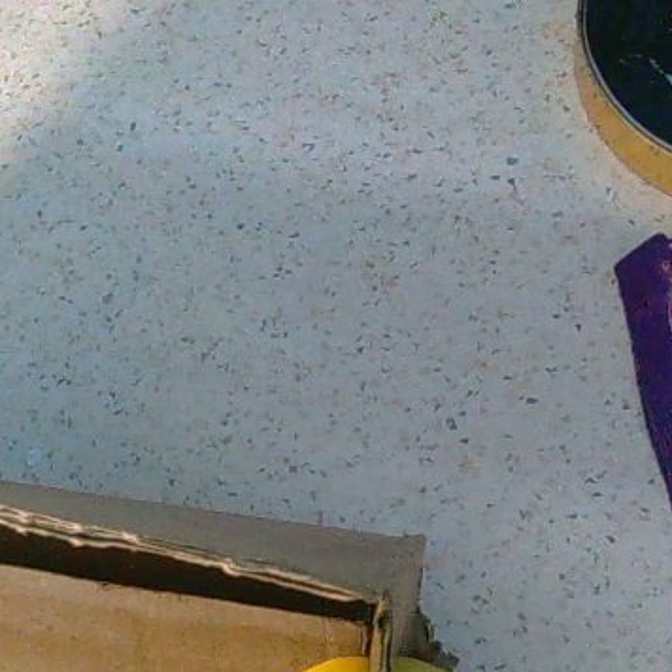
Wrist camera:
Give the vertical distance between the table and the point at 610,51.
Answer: It's 20 mm up.
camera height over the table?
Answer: It's 247 mm up.
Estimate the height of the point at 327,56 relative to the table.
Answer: Its height is 0 mm.
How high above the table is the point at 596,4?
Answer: It's 20 mm up.
